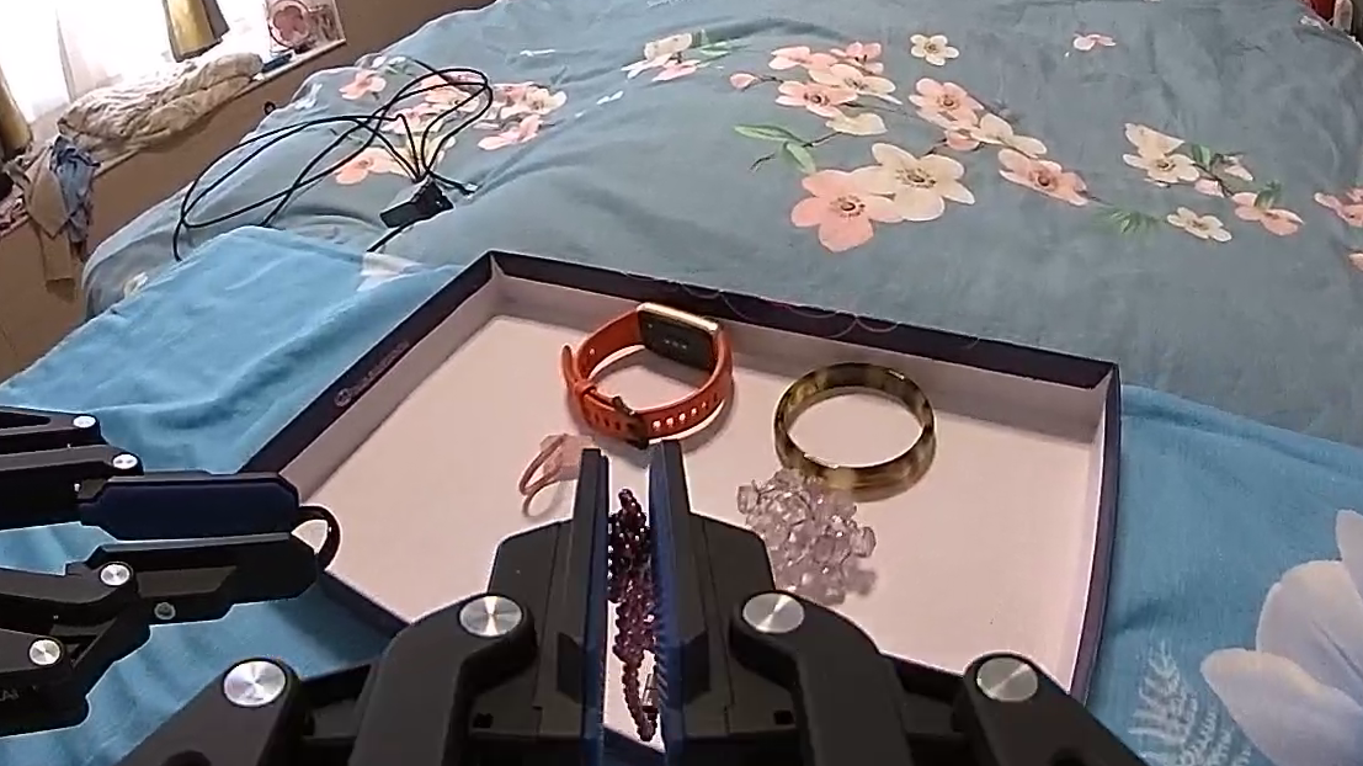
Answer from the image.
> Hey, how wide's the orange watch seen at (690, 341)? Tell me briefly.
Something like 6.7 centimetres.
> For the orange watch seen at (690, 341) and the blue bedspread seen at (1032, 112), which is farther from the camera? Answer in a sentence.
The blue bedspread is deeper.
